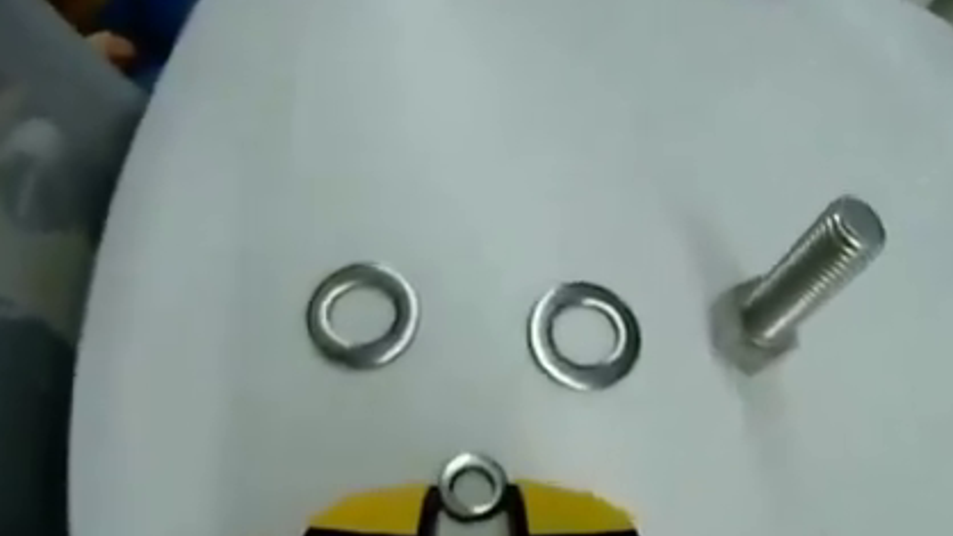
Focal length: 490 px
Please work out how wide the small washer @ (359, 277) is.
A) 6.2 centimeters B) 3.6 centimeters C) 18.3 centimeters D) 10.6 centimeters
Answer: B) 3.6 centimeters
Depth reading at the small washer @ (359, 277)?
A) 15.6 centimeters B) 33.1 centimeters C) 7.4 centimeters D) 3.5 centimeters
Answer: A) 15.6 centimeters
